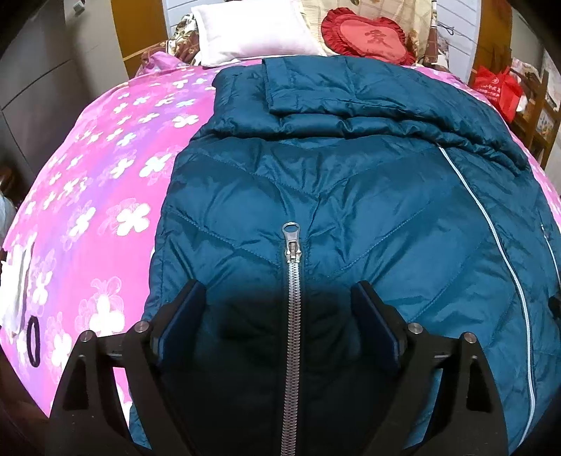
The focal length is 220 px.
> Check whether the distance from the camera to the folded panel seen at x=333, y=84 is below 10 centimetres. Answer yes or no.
No.
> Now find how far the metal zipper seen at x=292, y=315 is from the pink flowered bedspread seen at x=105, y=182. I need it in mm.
Roughly 264 millimetres.
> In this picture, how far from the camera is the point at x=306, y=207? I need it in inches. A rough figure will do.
Roughly 5 inches.
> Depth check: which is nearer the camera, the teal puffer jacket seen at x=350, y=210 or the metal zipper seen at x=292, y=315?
The metal zipper.
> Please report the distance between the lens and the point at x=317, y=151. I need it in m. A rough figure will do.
Roughly 0.17 metres.
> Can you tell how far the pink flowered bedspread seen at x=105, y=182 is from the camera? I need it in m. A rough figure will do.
Roughly 0.20 metres.
